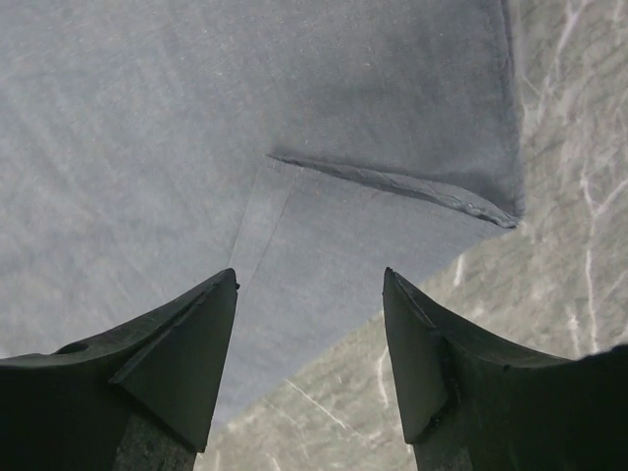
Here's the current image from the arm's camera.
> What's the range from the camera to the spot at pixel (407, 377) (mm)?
104 mm
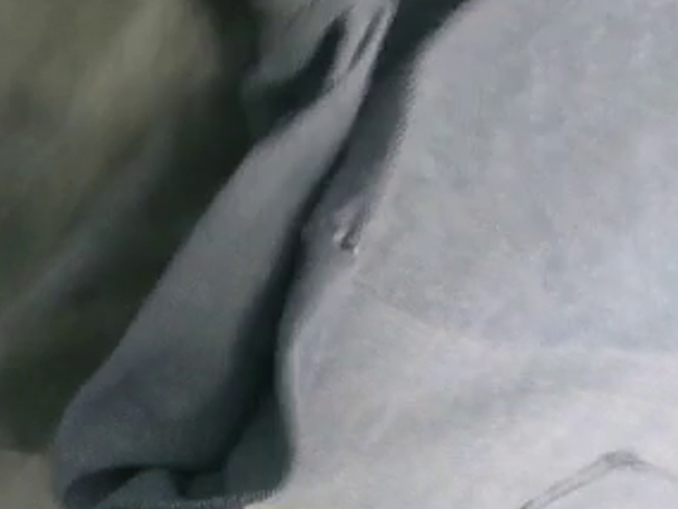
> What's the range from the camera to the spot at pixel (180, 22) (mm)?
108 mm
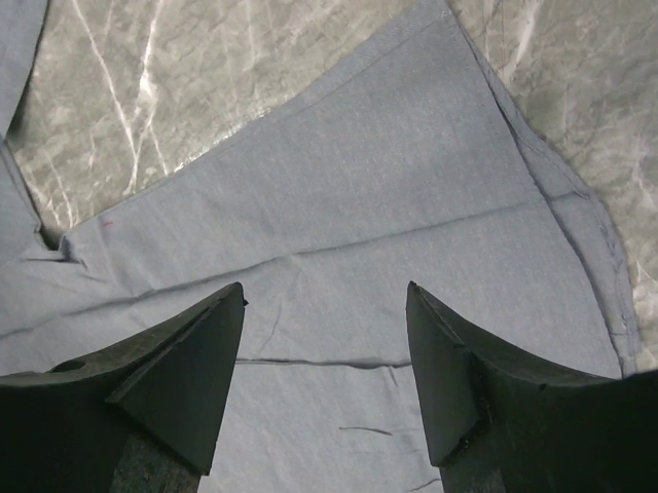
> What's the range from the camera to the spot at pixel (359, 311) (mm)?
282 mm
